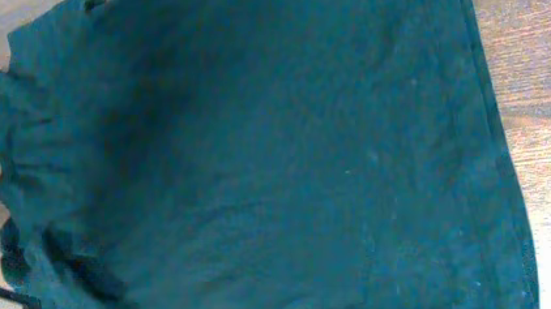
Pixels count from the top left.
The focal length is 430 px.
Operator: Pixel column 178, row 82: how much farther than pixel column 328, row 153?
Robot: Around 0.069 metres
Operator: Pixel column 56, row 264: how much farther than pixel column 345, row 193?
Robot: Around 0.107 metres
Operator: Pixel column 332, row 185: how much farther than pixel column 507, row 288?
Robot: Around 0.061 metres
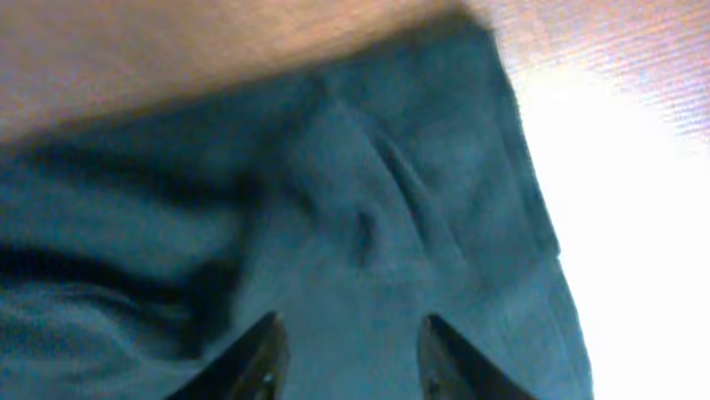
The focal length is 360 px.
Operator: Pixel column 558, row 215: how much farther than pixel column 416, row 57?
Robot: Around 0.025 metres
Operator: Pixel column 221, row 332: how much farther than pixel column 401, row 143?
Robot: Around 0.033 metres
